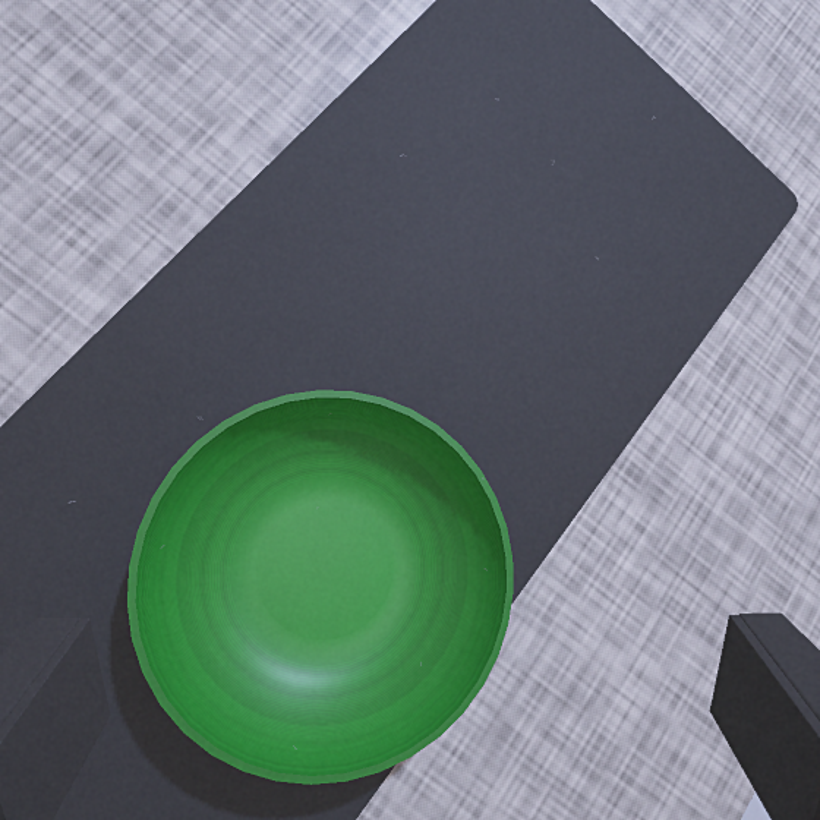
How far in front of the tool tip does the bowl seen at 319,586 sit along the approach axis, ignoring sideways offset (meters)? 0.156 m
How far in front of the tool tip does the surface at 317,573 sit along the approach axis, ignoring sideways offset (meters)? 0.159 m
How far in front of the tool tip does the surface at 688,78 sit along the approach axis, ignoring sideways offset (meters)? 0.324 m
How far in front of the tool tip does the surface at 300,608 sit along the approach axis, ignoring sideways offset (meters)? 0.150 m
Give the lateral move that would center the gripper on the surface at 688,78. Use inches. 6.4 in to the right
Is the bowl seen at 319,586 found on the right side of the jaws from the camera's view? No
